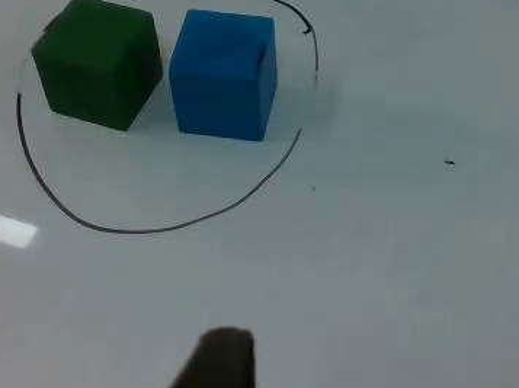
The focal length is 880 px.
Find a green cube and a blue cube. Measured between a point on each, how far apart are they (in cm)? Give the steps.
Green cube: pixel (96, 54), depth ~ 46.8 cm
Blue cube: pixel (223, 64), depth ~ 46.0 cm
Offset in the image plane ~ 6.7 cm
Depth offset = 46.8 - 46.0 = 0.8 cm
Total distance = sqrt(offset in the image plane**2 + depth offset**2) = sqrt(6.7**2 + 0.8**2) = 6.7 cm
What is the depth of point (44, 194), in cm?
47.0
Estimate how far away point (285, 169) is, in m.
0.479
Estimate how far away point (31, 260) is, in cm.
44.2
